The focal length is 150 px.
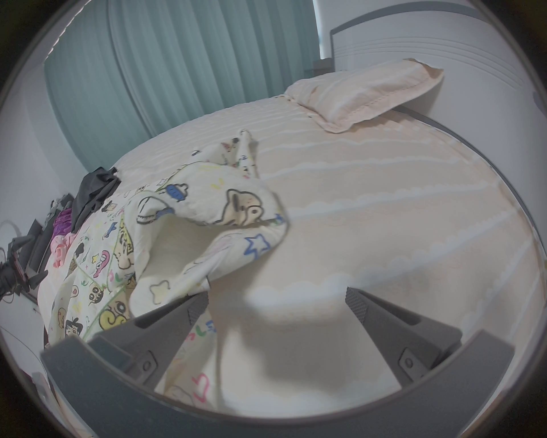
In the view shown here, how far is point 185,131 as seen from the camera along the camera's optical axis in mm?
601

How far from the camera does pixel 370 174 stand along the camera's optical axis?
172 millimetres

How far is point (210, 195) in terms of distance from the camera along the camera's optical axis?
0.382ft

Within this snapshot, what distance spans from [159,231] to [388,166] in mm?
290

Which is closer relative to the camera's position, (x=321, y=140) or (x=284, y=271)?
(x=284, y=271)

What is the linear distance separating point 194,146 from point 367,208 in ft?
1.463

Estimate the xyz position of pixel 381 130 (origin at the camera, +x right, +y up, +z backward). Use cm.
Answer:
(25.8, 20.9, -26.6)

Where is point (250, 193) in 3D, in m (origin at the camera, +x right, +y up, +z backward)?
(-0.021, 0.023, -0.131)

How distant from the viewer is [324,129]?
282 millimetres

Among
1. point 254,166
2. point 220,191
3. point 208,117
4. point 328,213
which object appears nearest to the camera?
point 220,191

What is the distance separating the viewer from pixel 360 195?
15.0cm

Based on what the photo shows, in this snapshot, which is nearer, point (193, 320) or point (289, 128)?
point (193, 320)

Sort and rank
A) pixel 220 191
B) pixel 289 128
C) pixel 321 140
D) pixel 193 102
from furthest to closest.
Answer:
pixel 193 102, pixel 289 128, pixel 321 140, pixel 220 191

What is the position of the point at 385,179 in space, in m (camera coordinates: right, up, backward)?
(0.149, 0.053, -0.162)

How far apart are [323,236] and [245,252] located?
0.069 metres

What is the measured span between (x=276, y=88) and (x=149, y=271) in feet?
5.123

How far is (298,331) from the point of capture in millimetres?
84

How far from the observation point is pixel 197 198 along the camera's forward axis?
111 mm

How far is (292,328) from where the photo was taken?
8.6 centimetres

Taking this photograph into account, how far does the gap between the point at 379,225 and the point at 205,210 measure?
0.518ft

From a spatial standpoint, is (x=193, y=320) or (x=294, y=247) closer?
(x=193, y=320)

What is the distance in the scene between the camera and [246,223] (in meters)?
0.125

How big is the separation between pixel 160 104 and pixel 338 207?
1.762 metres
